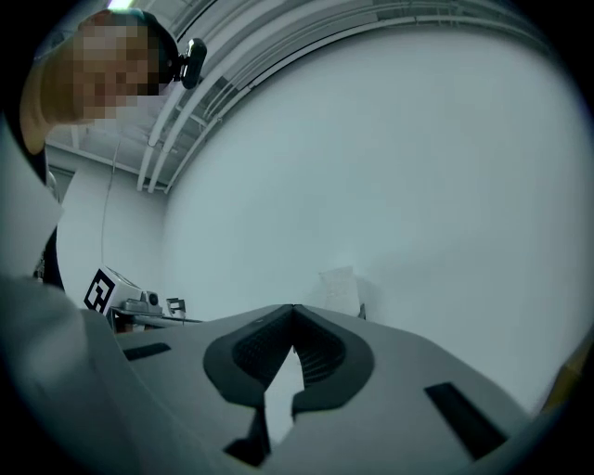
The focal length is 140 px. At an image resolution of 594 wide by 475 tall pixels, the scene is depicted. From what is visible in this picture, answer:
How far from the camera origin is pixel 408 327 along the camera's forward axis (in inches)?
8.73

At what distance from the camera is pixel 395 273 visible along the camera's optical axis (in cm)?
26.2

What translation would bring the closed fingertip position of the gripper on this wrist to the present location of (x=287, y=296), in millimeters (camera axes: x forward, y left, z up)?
(285, 20, -128)

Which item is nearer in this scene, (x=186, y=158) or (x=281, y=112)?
(x=281, y=112)

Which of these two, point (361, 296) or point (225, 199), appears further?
point (225, 199)

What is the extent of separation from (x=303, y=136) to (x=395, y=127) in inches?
12.61

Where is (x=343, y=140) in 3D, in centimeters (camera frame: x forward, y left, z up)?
(37.9, -14.9, 29.5)

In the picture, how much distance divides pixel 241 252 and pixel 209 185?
2.087 feet

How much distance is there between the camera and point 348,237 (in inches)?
13.05

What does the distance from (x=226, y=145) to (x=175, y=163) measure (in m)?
1.683

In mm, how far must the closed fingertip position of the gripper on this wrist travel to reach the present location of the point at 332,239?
268

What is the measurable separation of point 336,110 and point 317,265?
1.815 feet

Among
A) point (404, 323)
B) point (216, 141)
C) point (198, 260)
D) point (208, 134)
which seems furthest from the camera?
point (208, 134)

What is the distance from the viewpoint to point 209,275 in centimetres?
64.6

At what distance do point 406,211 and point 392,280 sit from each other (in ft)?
0.515

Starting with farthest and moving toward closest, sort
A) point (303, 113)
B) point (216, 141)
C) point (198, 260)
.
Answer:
point (216, 141)
point (198, 260)
point (303, 113)

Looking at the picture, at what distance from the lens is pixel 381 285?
0.895ft

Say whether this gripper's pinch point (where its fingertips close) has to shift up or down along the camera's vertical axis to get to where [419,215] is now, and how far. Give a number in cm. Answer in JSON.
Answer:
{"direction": "up", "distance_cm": 9.5}

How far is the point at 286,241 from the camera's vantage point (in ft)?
1.395

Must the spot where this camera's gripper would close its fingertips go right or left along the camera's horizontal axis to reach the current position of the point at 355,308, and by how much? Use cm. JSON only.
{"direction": "right", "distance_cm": 12.3}

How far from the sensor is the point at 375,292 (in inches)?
10.90

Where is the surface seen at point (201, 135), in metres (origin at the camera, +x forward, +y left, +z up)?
(1.066, 0.937, 0.982)

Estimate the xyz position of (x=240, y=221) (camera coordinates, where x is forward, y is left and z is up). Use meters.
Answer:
(0.562, 0.232, 0.056)

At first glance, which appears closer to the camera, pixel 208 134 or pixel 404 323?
pixel 404 323

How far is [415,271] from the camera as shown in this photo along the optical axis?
9.46 inches

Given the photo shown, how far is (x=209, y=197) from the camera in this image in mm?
795

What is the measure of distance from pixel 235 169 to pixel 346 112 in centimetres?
59.0
